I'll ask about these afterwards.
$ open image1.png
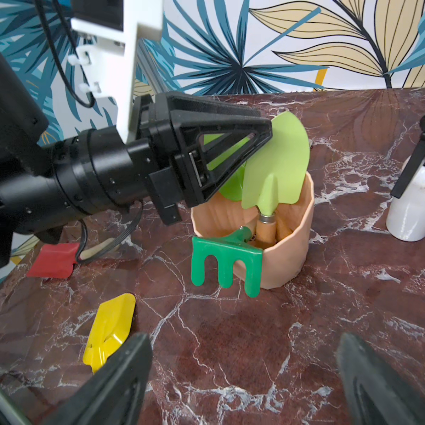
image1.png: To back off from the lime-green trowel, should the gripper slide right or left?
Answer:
left
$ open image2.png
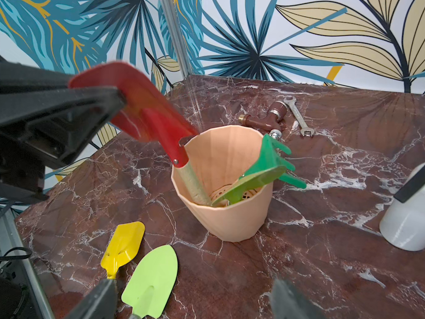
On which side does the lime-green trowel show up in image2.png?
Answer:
left
